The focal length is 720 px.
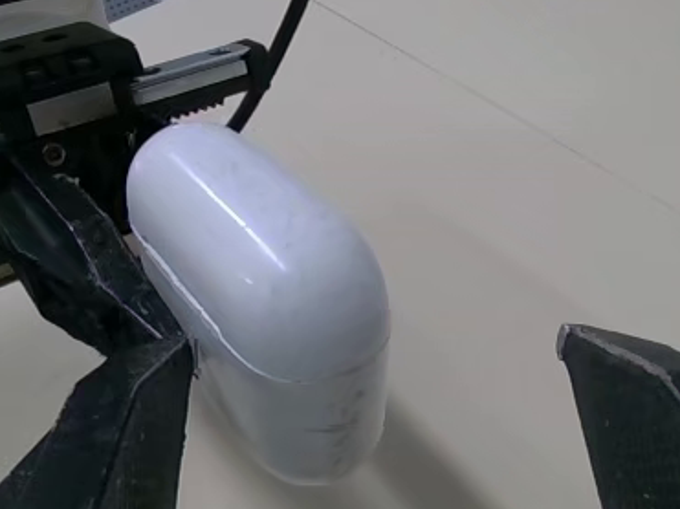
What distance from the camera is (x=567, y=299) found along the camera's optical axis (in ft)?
0.963

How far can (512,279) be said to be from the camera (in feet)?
1.012

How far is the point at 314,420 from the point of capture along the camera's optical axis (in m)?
0.090

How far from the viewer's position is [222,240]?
9.0cm

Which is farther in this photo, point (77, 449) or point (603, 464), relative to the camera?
point (603, 464)

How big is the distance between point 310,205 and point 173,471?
3.7 cm

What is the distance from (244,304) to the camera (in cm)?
8.5

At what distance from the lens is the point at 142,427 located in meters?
0.074

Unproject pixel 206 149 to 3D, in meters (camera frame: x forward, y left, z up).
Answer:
(0.108, 0.020, 0.016)

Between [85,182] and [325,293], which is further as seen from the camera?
[85,182]

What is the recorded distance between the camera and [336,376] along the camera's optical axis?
0.282ft

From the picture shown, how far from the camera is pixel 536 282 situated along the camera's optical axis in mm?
304

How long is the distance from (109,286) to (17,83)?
0.217 feet

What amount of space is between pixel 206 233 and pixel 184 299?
1.2 cm

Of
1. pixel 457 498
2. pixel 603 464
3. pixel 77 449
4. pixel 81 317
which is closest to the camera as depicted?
pixel 77 449

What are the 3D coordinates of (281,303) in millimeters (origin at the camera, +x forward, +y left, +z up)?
(83, 7, -6)

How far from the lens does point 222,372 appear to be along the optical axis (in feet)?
0.306

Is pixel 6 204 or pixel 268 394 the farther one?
pixel 6 204

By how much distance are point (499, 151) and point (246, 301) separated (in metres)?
0.317

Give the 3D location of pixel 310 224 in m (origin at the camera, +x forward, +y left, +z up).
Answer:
(0.089, 0.004, 0.004)

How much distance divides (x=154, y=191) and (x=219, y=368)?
3.0 cm

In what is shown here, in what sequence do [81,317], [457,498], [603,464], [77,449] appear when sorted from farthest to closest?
[457,498]
[81,317]
[603,464]
[77,449]

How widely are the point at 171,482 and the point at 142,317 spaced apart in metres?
0.031
